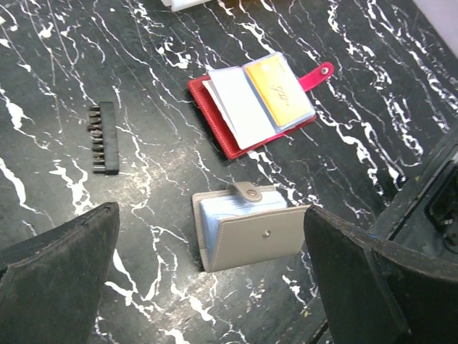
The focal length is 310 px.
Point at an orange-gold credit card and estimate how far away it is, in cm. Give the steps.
Position in the image: (269, 71)
Edge pixels: (262, 58), (296, 118)
Size in pixels = √((296 - 262)² + (118 - 58)²) = 69 px
Physical size ≈ 8.8 cm
Depth = focal length × physical size / size in pixels = 310 × 8.8 / 69 = 39.5 cm
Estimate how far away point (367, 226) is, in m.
0.416
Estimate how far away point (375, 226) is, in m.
0.421
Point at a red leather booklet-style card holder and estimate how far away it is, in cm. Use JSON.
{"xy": [319, 75], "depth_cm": 43.4}
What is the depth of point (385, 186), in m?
0.448
